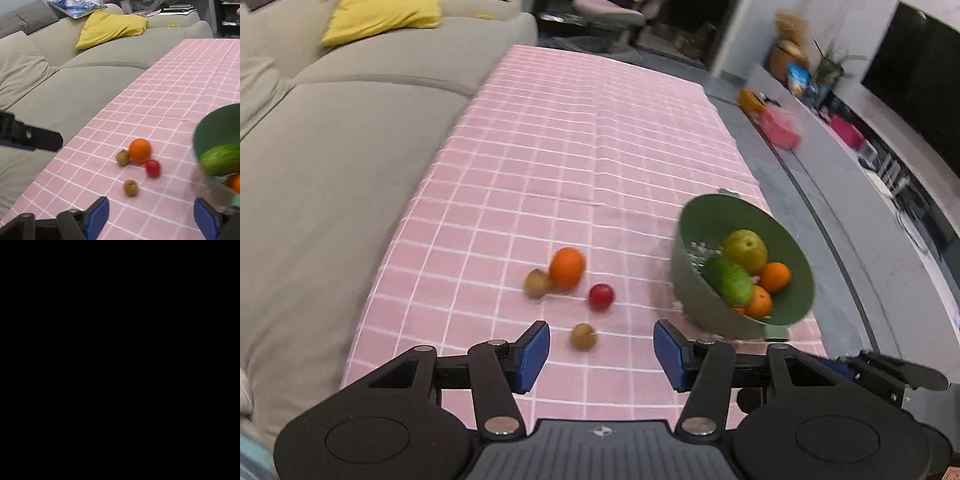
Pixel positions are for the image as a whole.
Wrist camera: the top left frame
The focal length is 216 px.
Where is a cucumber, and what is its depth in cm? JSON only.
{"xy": [227, 159], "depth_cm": 23.6}
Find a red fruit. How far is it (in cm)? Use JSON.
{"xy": [153, 168], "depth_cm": 35.2}
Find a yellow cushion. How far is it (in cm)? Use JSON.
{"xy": [109, 28], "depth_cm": 121.4}
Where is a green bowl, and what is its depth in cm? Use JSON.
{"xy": [227, 123], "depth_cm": 34.9}
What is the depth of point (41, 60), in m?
0.943
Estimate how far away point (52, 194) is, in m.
0.380
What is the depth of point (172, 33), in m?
1.131
